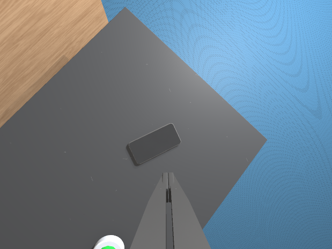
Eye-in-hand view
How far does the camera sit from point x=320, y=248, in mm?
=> 1404 millimeters.
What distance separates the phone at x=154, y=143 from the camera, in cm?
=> 44.2 centimeters.
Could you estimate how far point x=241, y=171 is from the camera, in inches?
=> 19.5 inches.
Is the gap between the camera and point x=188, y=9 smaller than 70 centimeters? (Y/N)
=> N.
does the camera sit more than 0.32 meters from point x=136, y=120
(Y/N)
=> Y.
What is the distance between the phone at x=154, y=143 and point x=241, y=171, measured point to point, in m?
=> 0.324 meters.
